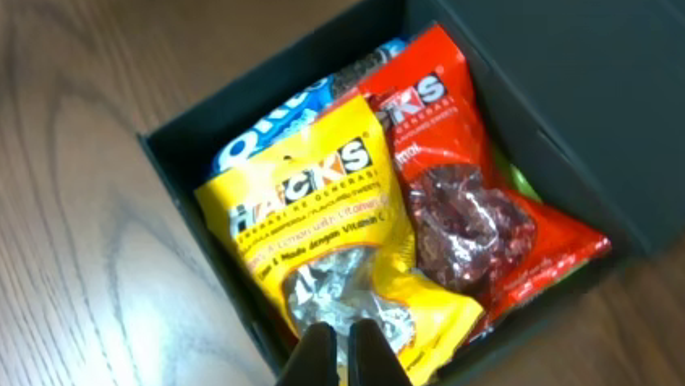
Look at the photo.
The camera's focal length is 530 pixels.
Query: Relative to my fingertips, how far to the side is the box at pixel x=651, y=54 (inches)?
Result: 7.8 right
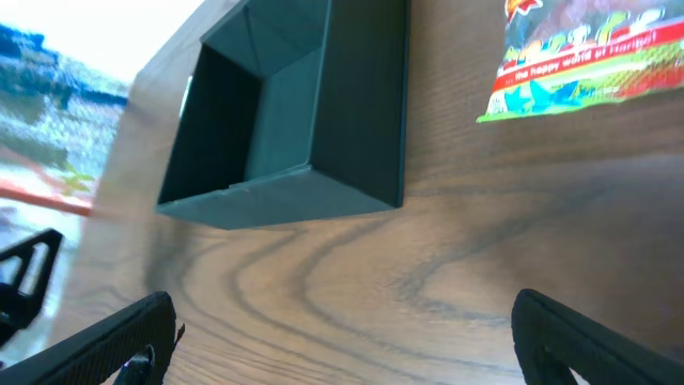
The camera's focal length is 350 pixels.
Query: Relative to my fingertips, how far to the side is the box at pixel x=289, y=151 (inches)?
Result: 1.9 left
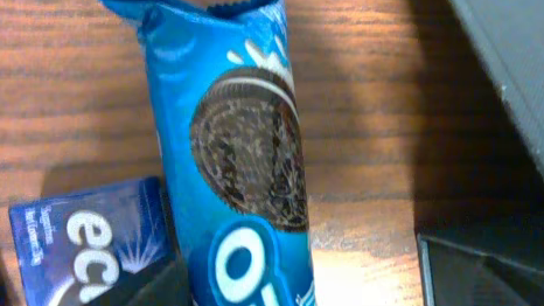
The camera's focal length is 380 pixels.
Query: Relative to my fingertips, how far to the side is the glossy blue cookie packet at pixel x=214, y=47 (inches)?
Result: 1.1 left
